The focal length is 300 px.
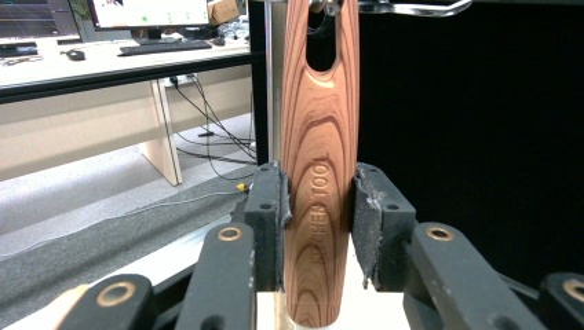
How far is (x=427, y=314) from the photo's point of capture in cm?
6.7

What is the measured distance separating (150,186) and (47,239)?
555mm

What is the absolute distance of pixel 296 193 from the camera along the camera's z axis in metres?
0.101

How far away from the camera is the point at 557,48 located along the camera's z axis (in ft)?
2.342

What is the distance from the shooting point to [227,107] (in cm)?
183.1

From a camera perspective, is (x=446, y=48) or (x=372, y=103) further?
(x=372, y=103)

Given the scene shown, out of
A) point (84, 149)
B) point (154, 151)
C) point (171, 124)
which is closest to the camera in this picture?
point (84, 149)

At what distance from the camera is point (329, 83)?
0.090m

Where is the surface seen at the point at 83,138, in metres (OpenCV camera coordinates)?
(-0.986, -0.129, 1.400)

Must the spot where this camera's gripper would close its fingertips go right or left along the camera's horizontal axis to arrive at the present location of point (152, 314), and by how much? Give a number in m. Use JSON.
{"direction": "left", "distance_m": 0.037}

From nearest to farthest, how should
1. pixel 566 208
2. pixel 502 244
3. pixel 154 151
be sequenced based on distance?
pixel 566 208, pixel 502 244, pixel 154 151

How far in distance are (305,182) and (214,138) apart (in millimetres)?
2364

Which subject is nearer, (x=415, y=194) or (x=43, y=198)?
(x=415, y=194)

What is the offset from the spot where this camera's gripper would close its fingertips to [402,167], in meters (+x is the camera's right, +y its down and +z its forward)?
(0.395, -0.001, 0.978)

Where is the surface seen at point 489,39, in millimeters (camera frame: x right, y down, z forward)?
(530, -340, 796)

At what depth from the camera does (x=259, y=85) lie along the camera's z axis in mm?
1333

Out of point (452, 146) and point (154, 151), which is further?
point (154, 151)

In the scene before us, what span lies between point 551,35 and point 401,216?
93.0 centimetres

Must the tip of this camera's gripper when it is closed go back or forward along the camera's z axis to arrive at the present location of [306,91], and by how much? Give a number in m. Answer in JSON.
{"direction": "back", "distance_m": 0.023}

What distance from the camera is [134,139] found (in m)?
1.560

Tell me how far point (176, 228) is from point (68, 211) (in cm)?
63.8

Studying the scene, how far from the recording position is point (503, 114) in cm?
82.5

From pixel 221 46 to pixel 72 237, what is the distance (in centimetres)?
124.9

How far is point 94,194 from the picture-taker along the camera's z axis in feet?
5.706

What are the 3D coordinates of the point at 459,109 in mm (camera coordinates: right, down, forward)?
(505, -170, 898)

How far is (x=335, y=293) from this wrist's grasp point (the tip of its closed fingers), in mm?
44

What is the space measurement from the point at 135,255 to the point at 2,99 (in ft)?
2.702
